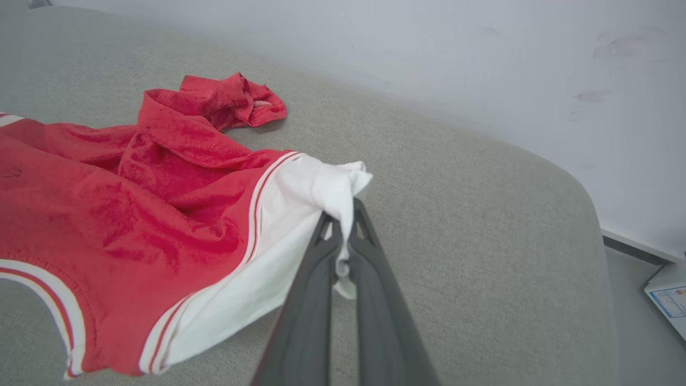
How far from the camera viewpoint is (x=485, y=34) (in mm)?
438

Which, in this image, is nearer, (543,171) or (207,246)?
(207,246)

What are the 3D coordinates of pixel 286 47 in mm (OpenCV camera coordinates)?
(-129, -326, 594)

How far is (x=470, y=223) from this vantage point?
11.81 inches

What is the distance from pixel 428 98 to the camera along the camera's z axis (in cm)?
56.7

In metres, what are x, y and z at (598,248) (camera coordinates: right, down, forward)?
(0.323, 0.074, 0.317)

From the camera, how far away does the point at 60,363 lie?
0.200 m

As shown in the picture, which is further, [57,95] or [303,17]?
[303,17]

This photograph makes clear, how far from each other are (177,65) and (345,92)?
0.263m

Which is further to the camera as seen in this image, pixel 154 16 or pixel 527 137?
pixel 154 16

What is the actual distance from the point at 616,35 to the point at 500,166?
11.12 inches

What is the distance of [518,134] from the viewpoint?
55.6 cm

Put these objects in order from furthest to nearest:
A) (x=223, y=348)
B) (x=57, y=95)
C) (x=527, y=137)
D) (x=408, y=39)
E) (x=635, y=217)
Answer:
1. (x=635, y=217)
2. (x=527, y=137)
3. (x=408, y=39)
4. (x=57, y=95)
5. (x=223, y=348)

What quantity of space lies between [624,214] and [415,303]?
2.392ft

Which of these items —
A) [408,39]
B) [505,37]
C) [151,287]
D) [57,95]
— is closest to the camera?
[151,287]

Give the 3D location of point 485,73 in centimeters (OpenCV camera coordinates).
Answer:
(26.9, -22.0, 48.5)

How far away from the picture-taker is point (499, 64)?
46.5 centimetres

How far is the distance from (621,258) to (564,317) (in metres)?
0.721

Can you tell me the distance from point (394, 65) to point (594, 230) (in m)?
0.435

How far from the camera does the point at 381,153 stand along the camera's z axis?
338mm

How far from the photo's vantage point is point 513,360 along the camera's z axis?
234mm

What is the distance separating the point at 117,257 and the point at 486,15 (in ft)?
1.883

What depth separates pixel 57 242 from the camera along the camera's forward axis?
0.620 ft
